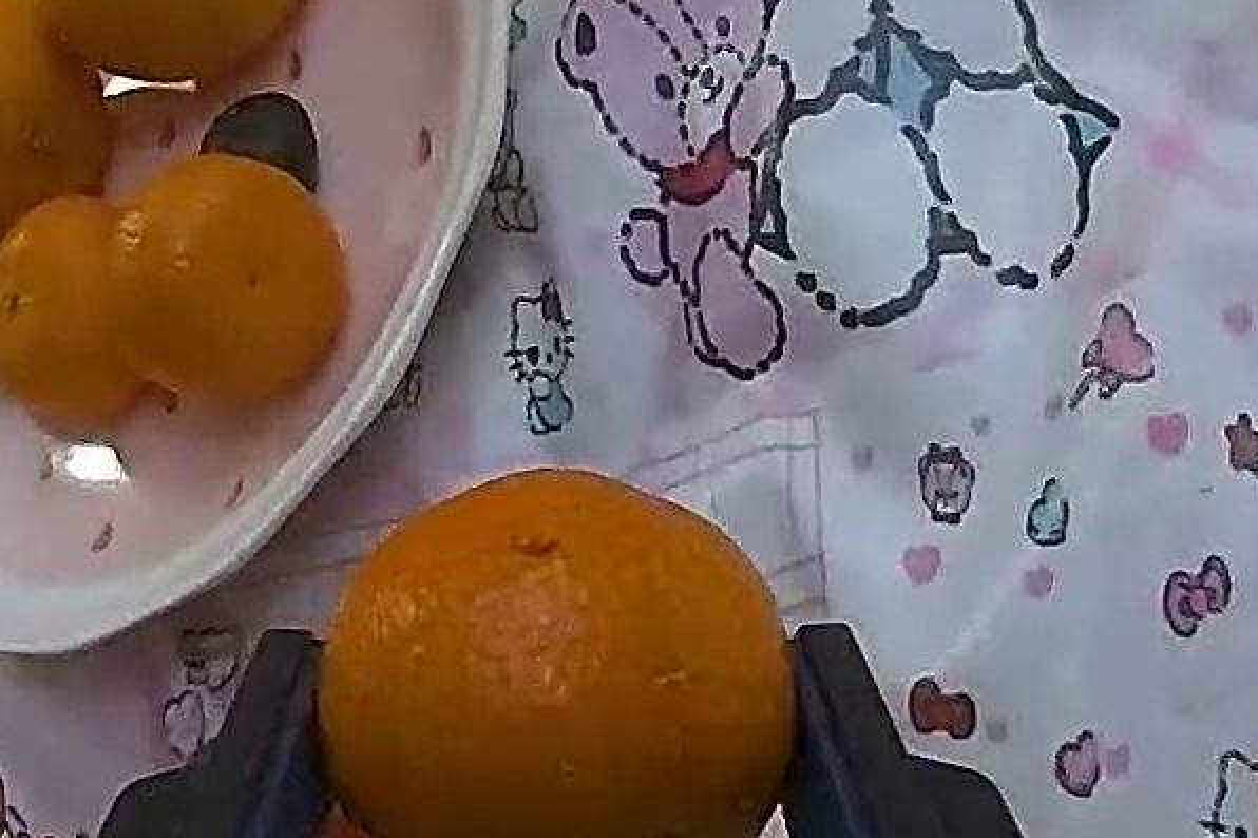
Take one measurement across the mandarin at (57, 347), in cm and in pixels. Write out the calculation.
Actual size ≈ 4.5 cm
Edge pixels: (35, 208), (71, 431)
Size in pixels = sqrt((71 - 35)^2 + (431 - 208)^2) = 226 px
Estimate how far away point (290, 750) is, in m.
0.100
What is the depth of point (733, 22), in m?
0.202
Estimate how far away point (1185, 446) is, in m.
0.149
